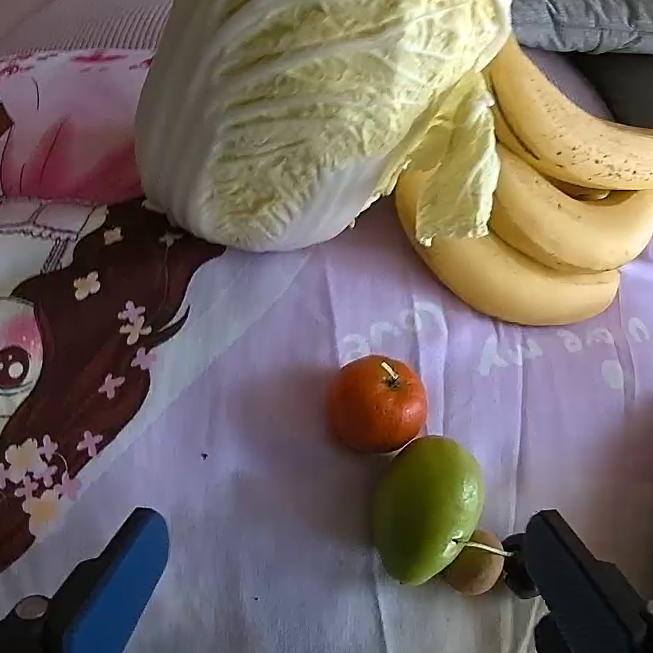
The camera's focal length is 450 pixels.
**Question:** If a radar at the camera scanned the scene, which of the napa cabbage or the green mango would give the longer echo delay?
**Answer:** the green mango

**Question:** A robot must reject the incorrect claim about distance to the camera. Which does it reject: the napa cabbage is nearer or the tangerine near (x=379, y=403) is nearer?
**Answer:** the tangerine is nearer

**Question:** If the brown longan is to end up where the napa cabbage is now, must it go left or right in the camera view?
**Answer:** left

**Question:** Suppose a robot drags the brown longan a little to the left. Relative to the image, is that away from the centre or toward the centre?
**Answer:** toward the centre

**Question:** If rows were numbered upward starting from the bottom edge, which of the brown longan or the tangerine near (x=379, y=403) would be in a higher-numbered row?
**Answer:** the tangerine

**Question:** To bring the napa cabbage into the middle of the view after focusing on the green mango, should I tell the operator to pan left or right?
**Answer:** left

